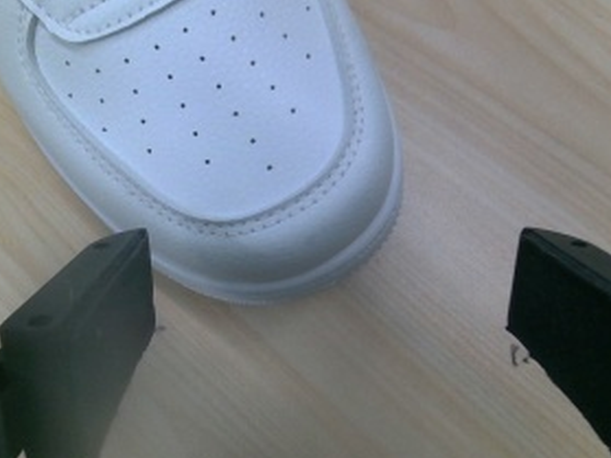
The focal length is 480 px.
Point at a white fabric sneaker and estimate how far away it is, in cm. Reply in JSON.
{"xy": [187, 75], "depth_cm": 11.0}
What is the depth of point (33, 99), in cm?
12.2
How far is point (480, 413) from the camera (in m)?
0.158
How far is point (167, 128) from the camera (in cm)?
11.2
